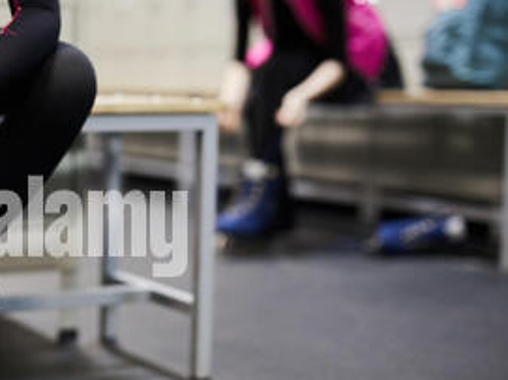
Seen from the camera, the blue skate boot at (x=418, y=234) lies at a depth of 3.9 m.
